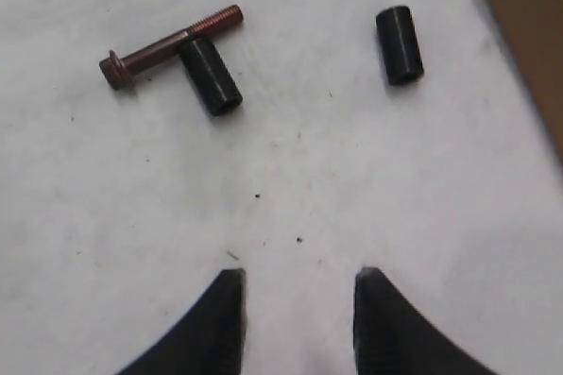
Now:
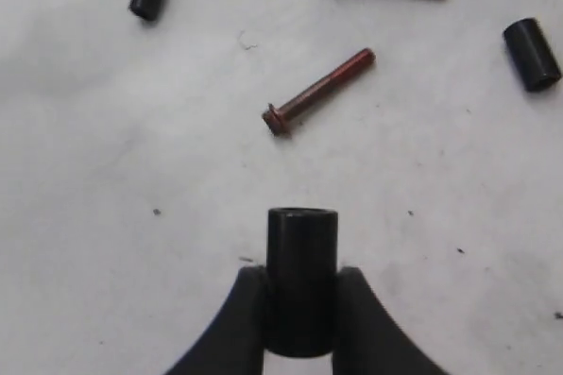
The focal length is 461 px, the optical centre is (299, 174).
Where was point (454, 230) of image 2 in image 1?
[299, 219]
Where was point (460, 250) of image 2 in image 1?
[299, 239]
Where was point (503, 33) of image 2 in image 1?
[377, 17]
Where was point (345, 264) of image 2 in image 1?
[180, 245]
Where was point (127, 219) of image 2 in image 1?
out of view
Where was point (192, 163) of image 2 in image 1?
[5, 108]
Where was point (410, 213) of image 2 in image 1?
[257, 196]
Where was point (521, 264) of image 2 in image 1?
[358, 259]
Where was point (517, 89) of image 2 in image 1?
[381, 79]
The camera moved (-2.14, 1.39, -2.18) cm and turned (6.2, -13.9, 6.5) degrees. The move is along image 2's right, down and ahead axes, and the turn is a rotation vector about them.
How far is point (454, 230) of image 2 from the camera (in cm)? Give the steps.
Same point in image 1: (299, 219)
Lens distortion: small
Corrected for the turn = (299, 219) rotated by (-6.2, 13.9, -6.5) degrees = (422, 266)
Parallax in y = 266 - 230 = 36 px
Pixels from centre = 266 - 174 = 92 px
Depth = (focal length × move down - pixels from centre × move ahead) / parallax = (461 × 1.39 - 92 × (-2.18)) / 36 = (640.79 - (-200.56)) / 36 = 841.35 / 36 = 23.4 cm
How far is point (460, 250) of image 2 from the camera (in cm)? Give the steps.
Same point in image 1: (299, 239)
Lens distortion: small
Corrected for the turn = (299, 239) rotated by (-6.2, 13.9, -6.5) degrees = (425, 287)
Parallax in y = 287 - 250 = 37 px
Pixels from centre = 287 - 174 = 113 px
Depth = (focal length × move down - pixels from centre × move ahead) / parallax = (461 × 1.39 - 113 × (-2.18)) / 37 = (640.79 - (-246.34)) / 37 = 887.13 / 37 = 24.0 cm
